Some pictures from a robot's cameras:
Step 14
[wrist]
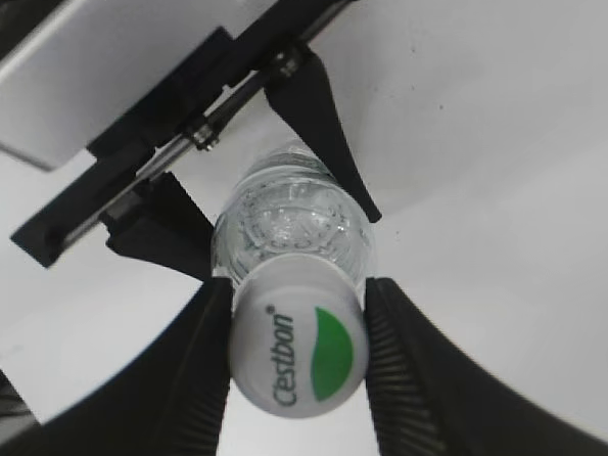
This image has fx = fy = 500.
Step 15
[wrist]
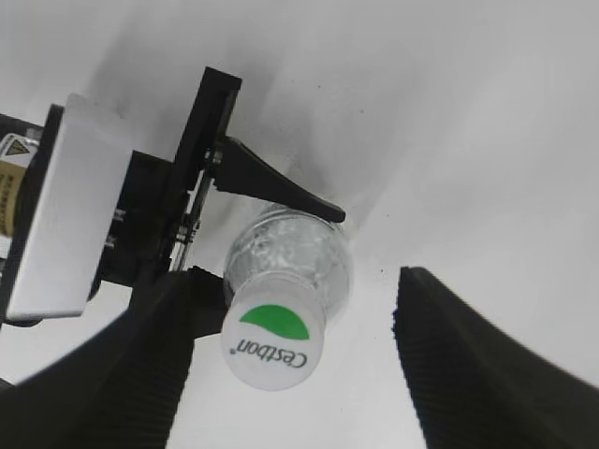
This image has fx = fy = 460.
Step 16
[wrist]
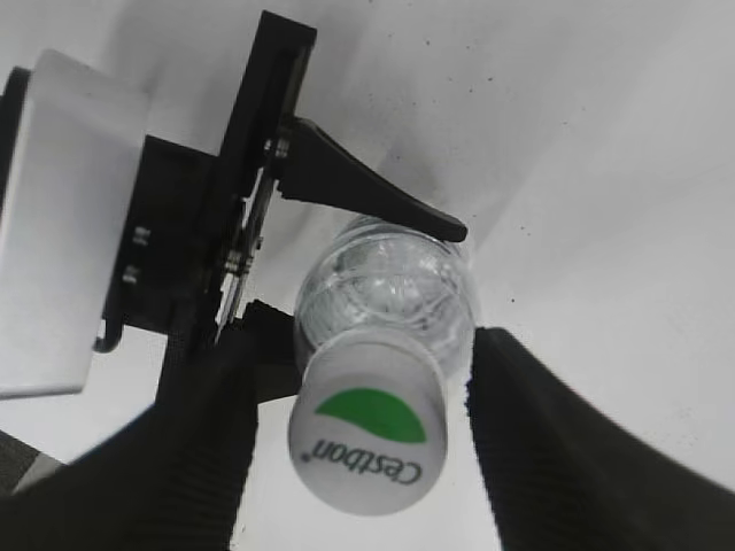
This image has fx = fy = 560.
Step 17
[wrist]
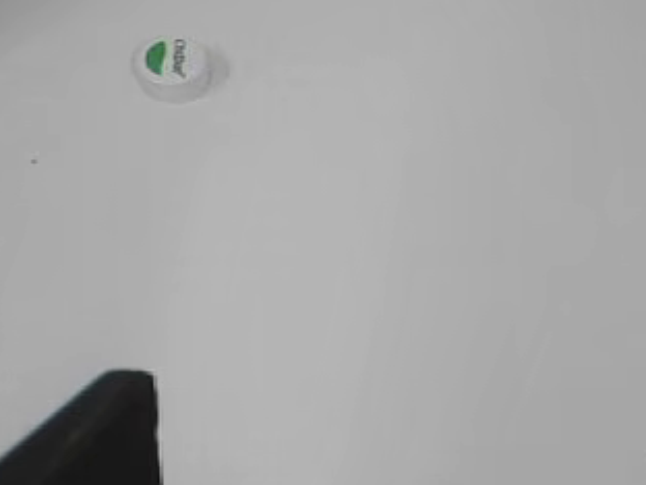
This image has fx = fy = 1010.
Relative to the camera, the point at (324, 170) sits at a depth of 45cm.
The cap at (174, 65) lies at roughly 47cm from the camera.
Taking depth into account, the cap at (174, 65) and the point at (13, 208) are 10cm apart.
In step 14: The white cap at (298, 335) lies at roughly 10cm from the camera.
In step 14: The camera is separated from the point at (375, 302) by 11cm.
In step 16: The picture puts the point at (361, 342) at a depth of 11cm.
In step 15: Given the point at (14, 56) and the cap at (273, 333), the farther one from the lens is the point at (14, 56).
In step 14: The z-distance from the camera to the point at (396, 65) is 26cm.
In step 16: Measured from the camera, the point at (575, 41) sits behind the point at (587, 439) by 17cm.
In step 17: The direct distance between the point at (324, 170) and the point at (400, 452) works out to 14cm.
